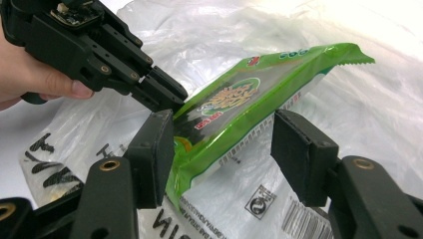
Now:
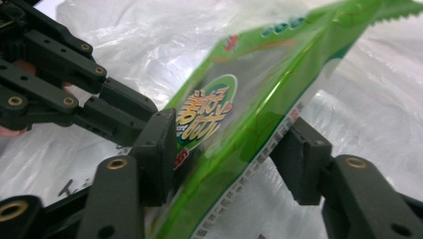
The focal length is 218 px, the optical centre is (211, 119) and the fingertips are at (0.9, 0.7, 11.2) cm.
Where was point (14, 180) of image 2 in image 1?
[67, 136]
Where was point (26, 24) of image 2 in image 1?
[103, 17]
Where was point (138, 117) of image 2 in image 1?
[177, 95]
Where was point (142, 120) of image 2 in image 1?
[179, 98]
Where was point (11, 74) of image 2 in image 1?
[99, 51]
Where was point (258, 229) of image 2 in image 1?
[260, 181]
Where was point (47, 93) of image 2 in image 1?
[121, 67]
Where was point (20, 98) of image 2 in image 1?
[107, 67]
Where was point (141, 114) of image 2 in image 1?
[177, 93]
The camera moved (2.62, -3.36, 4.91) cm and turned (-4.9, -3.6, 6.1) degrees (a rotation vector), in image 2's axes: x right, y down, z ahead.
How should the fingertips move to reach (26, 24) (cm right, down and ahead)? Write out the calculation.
Same point in image 1: (103, 17)
Lens distortion: small
Without the rotation = (103, 17) rotated by (4.9, 3.6, -6.1) degrees = (104, 9)
Shift in x = 104 - 26 = 78 px
Pixels from centre = 104 - 211 = -107 px
Depth = (focal length · move right - pixels from centre · move ahead) / shift = (218 · 2.62 - (-107) · 4.91) / 78 = (571.16 - (-525.37)) / 78 = 1096.53 / 78 = 14.1 cm
Right of the camera = (x - centre x) · depth / focal length = (26 - 211) · 14.1 / 218 = -12.0 cm
Down from the camera = (y - centre y) · depth / focal length = (24 - 119) · 14.1 / 218 = -6.1 cm
From the fingertips = (right, down, depth) - fingertips = (-12.0, -6.1, 14.1) - (0.9, 0.7, 11.2) = (-12.9, -6.8, 2.9) cm
Between the fingers? no
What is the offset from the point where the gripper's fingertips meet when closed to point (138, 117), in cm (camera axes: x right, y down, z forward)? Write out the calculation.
Same point in image 1: (177, 95)
Lens distortion: small
Without the rotation = (177, 95) rotated by (4.9, 3.6, -6.1) degrees = (187, 79)
Shift in x = 187 - 138 = 49 px
Pixels from centre = 187 - 211 = -24 px
Depth = (focal length · move right - pixels from centre · move ahead) / shift = (218 · 2.62 - (-24) · 4.91) / 49 = (571.16 - (-117.84)) / 49 = 689 / 49 = 14.1 cm
Right of the camera = (x - centre x) · depth / focal length = (138 - 211) · 14.1 / 218 = -4.7 cm
Down from the camera = (y - centre y) · depth / focal length = (117 - 119) · 14.1 / 218 = -0.1 cm
From the fingertips = (right, down, depth) - fingertips = (-4.7, -0.1, 14.1) - (0.9, 0.7, 11.2) = (-5.6, -0.8, 2.9) cm
Between the fingers? no
